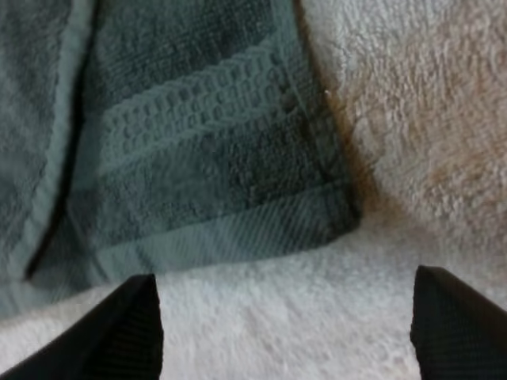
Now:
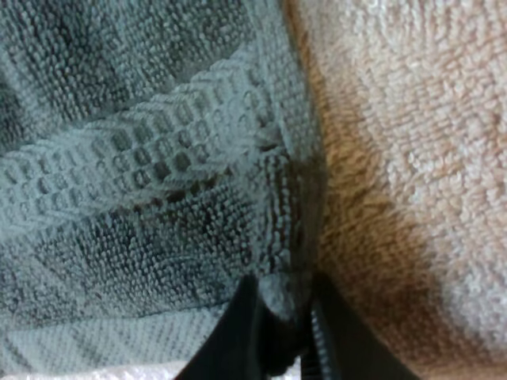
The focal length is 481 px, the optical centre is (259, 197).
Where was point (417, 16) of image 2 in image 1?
out of view
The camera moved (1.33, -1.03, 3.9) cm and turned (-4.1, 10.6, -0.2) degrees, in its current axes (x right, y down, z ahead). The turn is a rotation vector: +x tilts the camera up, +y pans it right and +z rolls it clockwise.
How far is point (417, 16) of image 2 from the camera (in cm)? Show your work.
In image 1: out of view, so can't triangulate
Depth by eye ≈ 9.1 cm
